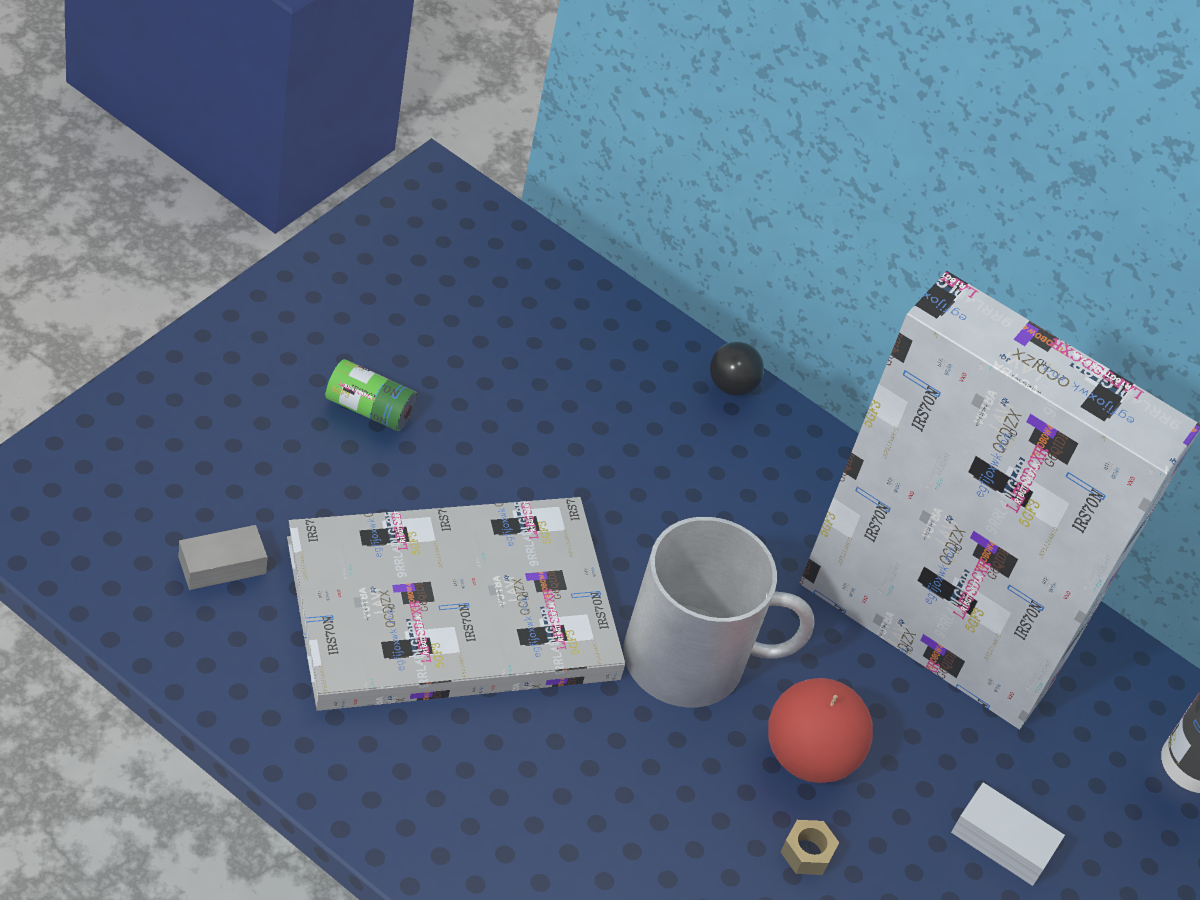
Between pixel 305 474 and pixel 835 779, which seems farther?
pixel 305 474

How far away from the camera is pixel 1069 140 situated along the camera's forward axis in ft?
5.641

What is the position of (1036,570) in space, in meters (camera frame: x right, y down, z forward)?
(0.294, 0.081, 1.518)

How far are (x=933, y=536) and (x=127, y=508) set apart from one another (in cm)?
57.5

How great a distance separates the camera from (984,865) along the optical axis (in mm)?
1551

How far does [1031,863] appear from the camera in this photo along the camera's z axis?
1.533 meters

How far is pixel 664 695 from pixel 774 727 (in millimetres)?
87

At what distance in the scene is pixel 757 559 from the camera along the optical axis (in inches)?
61.73

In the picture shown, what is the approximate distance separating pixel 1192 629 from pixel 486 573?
26.49 inches

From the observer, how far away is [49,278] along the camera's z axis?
9.761 feet

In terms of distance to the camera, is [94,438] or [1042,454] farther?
[94,438]

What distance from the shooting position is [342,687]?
1532mm

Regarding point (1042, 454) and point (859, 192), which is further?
point (859, 192)

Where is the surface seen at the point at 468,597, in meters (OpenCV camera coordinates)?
(-0.093, 0.105, 1.596)

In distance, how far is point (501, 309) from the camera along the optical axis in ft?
5.916

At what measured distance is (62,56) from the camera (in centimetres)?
324.3

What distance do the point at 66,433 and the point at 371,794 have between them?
37.1 cm

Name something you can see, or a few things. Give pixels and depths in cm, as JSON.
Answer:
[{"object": "box", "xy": [991, 497], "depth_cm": 150.2}, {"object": "nut", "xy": [813, 835], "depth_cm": 153.4}]
